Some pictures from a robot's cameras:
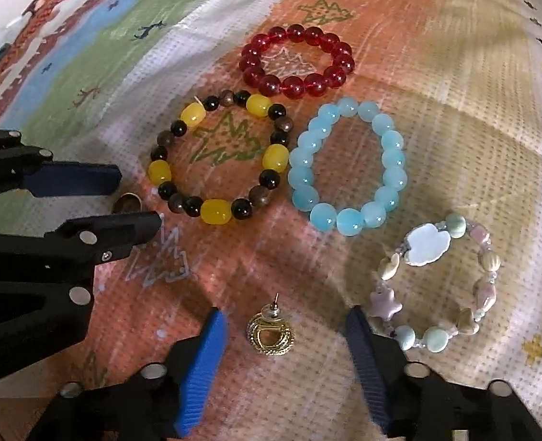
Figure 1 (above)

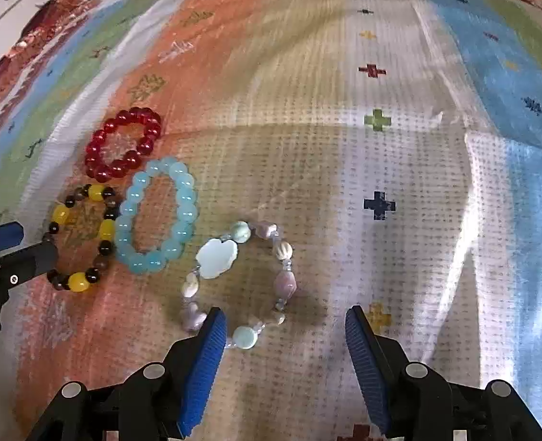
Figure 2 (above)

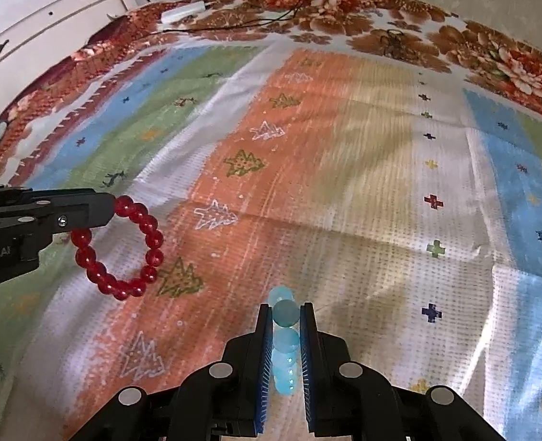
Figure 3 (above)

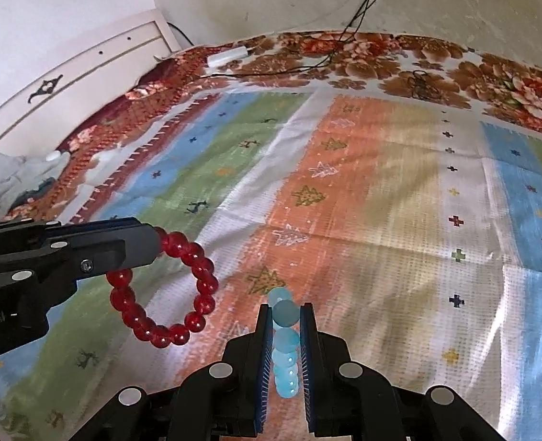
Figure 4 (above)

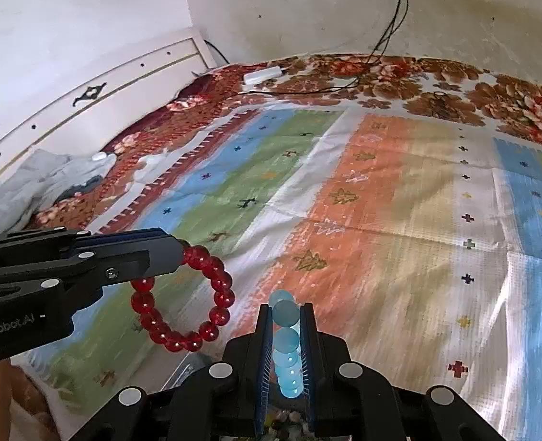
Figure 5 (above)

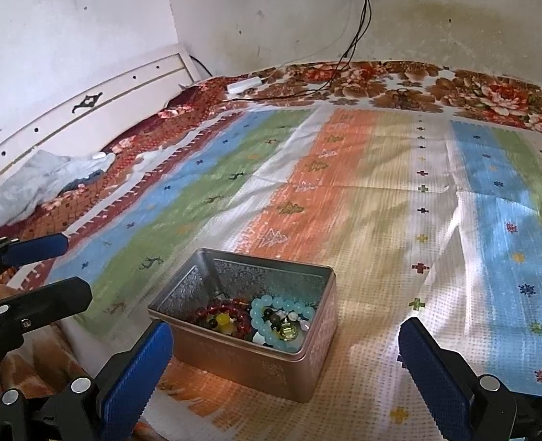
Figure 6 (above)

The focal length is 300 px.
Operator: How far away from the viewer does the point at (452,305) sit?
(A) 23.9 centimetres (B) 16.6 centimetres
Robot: A
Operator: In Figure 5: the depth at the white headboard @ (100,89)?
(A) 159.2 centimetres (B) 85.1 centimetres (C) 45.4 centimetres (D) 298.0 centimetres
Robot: B
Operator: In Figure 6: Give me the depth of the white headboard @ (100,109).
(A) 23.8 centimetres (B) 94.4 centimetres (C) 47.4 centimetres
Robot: B
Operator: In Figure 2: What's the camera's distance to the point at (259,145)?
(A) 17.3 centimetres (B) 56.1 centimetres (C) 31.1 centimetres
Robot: A
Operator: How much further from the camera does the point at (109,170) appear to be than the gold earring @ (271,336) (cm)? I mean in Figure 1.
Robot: 2.5 centimetres
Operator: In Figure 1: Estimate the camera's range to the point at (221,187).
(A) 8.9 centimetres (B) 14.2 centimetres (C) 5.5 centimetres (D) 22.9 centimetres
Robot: B
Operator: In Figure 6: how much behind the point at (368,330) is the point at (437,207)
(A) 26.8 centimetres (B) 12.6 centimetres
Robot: B
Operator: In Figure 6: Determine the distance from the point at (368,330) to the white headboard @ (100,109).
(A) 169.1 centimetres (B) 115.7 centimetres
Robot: B
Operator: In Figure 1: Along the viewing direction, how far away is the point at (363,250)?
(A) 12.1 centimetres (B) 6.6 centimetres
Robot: A
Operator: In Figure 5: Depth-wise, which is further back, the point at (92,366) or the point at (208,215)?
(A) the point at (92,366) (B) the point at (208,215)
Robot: B
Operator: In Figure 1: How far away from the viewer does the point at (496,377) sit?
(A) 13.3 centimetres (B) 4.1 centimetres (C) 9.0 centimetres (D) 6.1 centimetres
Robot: C
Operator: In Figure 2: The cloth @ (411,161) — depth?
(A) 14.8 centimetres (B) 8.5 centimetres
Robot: A
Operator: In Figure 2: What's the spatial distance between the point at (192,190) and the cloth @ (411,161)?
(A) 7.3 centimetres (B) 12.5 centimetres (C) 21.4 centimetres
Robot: B
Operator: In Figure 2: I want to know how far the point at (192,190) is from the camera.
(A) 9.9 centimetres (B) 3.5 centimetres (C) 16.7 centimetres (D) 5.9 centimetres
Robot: C
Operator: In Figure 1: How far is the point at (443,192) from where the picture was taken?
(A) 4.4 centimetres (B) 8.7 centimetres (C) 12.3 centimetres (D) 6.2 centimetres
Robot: C
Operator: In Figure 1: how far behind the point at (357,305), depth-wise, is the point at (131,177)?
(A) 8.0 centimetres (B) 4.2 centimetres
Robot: B
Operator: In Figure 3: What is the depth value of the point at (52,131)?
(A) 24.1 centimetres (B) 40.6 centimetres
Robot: B
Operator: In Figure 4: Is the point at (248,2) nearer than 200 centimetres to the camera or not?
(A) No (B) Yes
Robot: B
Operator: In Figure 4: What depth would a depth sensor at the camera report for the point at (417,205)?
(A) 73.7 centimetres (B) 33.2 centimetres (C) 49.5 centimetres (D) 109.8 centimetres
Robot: B
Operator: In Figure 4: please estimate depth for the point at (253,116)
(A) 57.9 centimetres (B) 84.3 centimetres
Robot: A
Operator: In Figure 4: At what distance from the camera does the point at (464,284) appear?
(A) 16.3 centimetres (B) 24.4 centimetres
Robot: B
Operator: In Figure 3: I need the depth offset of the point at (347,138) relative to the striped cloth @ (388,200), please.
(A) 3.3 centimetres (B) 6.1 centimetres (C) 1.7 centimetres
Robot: B
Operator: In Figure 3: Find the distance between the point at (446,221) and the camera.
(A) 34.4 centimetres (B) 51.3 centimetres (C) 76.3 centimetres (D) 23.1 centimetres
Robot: D
